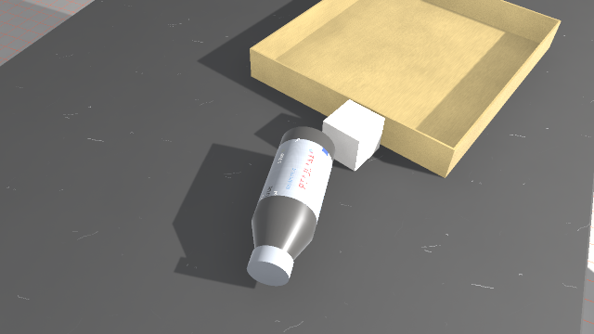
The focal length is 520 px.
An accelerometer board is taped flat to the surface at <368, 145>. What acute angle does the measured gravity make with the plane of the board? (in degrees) approx. 0 deg
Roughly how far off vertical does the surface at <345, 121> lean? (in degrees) approx. 90 deg
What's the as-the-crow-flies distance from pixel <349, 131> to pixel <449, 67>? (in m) approx. 0.189 m
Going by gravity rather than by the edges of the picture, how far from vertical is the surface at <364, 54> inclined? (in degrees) approx. 90 deg
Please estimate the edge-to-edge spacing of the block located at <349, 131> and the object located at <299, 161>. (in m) approx. 0.012 m
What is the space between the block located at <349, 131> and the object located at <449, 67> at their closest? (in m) approx. 0.005 m
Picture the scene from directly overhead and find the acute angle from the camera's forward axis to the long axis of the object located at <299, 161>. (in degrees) approx. 12 deg
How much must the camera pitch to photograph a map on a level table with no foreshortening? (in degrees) approx. 43 deg
